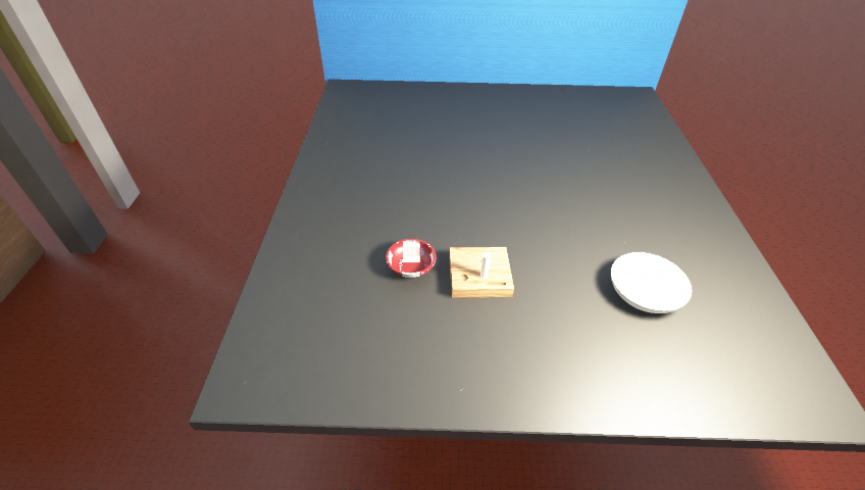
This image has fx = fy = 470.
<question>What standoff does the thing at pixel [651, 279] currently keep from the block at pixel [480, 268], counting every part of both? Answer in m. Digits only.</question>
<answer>0.178</answer>
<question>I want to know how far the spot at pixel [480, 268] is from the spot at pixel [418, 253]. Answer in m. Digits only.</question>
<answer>0.131</answer>
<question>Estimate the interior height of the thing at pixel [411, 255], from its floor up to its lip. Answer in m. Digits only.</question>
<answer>0.022</answer>
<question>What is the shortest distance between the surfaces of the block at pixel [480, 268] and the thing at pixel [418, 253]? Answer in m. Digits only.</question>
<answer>0.027</answer>
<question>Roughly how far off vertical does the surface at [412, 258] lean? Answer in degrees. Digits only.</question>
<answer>88</answer>
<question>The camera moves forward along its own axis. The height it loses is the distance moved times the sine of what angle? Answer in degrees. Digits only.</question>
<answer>45</answer>
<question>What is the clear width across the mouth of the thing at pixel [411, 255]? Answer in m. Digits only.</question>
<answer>0.087</answer>
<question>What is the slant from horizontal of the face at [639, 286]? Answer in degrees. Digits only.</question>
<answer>0</answer>
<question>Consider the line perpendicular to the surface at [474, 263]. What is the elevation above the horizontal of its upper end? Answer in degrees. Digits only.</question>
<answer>90</answer>
